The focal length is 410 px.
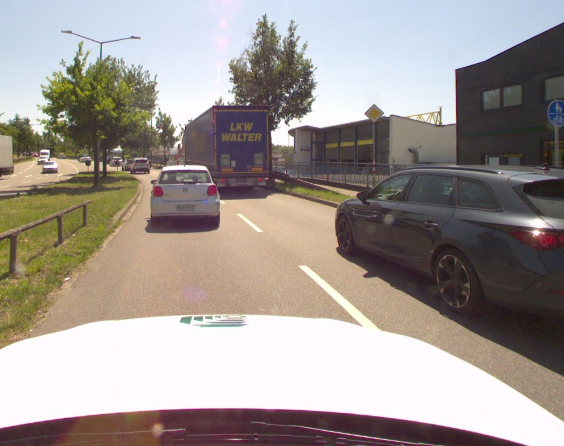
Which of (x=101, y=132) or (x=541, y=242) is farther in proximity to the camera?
(x=101, y=132)

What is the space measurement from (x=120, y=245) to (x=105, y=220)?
2.82 m

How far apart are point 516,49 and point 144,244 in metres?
22.2

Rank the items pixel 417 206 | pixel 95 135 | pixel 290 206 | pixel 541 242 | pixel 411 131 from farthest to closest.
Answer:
1. pixel 411 131
2. pixel 95 135
3. pixel 290 206
4. pixel 417 206
5. pixel 541 242

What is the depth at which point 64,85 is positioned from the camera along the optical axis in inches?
799

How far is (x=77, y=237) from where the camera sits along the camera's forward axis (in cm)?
722

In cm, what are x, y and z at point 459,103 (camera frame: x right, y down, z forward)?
(1004, -694, 2534)

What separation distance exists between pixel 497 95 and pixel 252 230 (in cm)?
1967

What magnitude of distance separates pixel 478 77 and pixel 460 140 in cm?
357

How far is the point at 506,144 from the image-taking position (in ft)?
75.7

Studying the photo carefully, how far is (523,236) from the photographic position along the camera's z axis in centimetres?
383

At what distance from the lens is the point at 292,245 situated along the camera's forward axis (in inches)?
298

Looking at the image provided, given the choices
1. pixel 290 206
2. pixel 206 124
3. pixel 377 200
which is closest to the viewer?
pixel 377 200

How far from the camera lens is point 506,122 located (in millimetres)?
22949

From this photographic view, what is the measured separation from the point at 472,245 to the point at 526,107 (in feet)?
69.0

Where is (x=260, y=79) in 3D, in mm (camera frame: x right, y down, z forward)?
(-1345, -8305, 23517)

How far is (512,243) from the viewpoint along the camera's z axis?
392cm

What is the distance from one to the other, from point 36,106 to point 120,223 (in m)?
14.0

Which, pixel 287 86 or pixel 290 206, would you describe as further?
pixel 287 86

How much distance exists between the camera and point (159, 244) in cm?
766

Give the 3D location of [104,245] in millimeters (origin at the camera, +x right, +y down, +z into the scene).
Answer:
(-3292, 436, 7288)

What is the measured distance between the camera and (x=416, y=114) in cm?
4210

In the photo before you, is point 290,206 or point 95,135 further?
point 95,135
